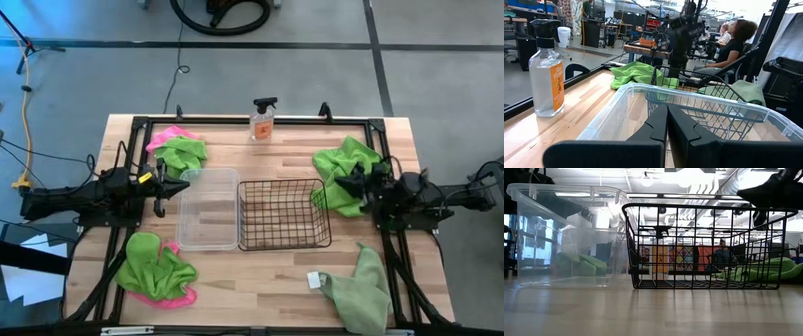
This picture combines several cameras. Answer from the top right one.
In which direction and by how much should the end effector translate sideways to align with the basket at (710, 101)?
Right: 8.4 centimetres.
Does the tub at (691, 105) lie on the left-hand or right-hand side of the gripper?
Right.
is the bottle at (547, 70) left of the jaws
Yes or no?
Yes.
Project the fingertip-to-tub at (691, 105) vector onto the approach axis: how long is it?
13.8 centimetres.
